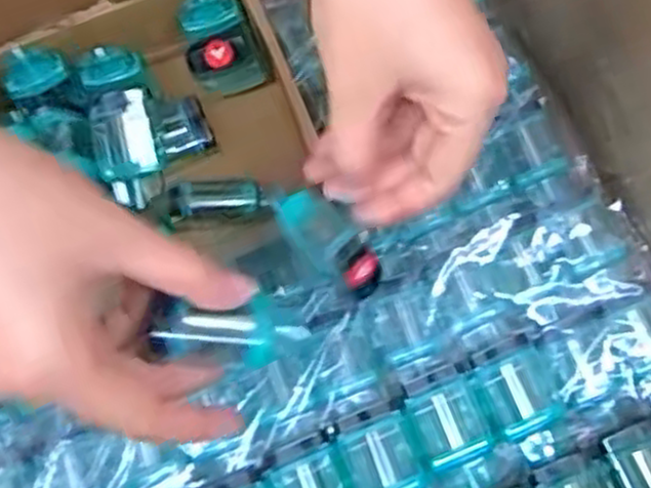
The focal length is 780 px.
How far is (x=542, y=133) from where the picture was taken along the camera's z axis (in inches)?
16.83

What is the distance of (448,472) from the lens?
0.373 metres

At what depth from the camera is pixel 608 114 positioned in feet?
1.251

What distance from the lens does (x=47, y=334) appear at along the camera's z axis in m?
0.261

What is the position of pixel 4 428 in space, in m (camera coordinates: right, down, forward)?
(-0.161, 0.092, 0.426)

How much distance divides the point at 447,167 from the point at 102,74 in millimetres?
212

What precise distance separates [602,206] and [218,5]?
0.772 ft

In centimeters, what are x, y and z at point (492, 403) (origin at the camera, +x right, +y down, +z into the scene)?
(8.4, 7.8, 38.3)

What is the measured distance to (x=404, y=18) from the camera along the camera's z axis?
0.261 meters

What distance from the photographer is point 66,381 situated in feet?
0.862

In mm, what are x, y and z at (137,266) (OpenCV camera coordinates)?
(-63, 7, 278)

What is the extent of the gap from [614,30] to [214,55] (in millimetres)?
199

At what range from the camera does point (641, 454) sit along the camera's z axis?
0.356m

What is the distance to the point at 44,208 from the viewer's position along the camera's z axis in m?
0.264

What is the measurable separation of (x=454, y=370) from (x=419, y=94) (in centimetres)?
16.3

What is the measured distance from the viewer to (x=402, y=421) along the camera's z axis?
0.383m
